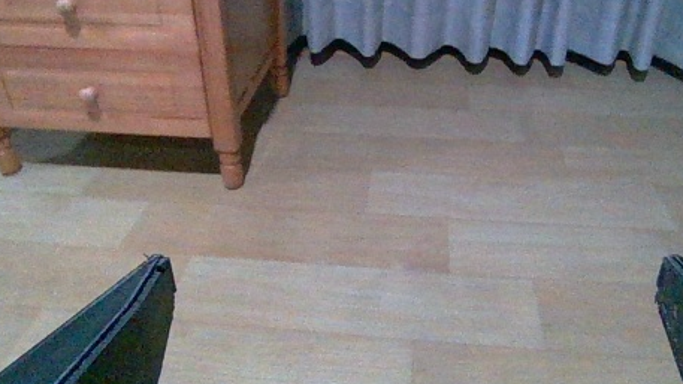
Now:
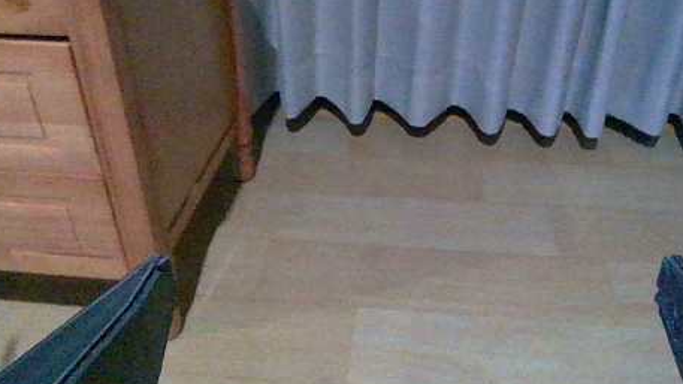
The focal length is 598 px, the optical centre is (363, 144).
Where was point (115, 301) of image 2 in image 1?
on the gripper
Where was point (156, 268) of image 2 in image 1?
on the gripper
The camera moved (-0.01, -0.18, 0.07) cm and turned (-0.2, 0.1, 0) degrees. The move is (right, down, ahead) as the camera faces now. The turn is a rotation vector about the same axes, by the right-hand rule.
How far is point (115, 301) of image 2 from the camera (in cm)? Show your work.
Same point in image 1: it moves with the camera, so can't triangulate
Depth by eye: about 8.5 cm
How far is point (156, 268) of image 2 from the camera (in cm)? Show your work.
Same point in image 1: it moves with the camera, so can't triangulate
Depth by eye: about 9.4 cm
